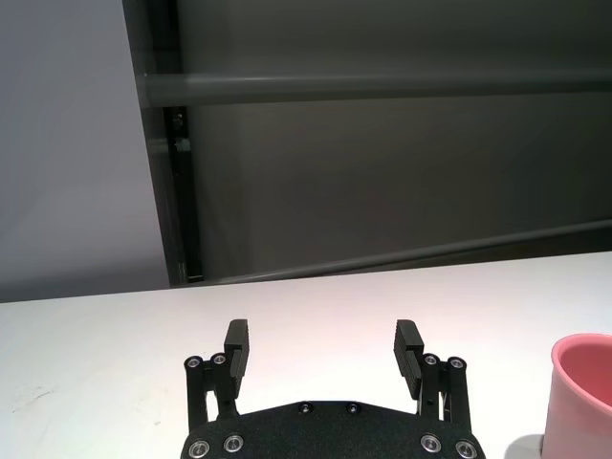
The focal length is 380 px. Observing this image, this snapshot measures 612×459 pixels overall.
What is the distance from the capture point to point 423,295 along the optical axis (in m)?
0.416

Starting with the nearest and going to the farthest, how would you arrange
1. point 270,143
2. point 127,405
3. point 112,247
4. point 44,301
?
point 127,405, point 44,301, point 112,247, point 270,143

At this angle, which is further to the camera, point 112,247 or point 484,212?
point 484,212

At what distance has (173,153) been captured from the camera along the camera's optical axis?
81.1 cm

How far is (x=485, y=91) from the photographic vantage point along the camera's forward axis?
0.697 meters

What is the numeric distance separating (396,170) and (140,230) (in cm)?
65.4

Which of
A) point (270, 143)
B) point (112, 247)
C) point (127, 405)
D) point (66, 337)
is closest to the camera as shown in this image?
point (127, 405)

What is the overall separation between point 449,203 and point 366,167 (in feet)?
0.898

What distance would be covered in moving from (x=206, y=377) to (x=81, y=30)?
402 mm

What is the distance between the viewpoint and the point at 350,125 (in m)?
0.861

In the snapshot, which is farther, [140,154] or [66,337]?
[140,154]

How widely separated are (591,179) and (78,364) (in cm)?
135.4

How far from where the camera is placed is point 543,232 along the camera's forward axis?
90.6 centimetres

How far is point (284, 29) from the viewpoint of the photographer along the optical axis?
0.763m

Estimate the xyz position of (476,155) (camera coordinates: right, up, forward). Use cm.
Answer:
(45.8, 19.4, 98.1)

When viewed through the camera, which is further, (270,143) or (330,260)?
(330,260)

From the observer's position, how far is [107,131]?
16.52 inches

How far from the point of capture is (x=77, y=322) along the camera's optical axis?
0.380 metres

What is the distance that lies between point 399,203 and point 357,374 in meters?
0.719

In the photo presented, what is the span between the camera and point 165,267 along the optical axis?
1.602 ft

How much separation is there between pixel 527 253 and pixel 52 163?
1.230 metres

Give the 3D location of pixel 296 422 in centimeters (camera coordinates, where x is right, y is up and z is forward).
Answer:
(-0.2, -5.5, 10.6)

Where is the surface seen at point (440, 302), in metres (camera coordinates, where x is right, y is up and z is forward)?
(0.147, -0.079, 0.400)
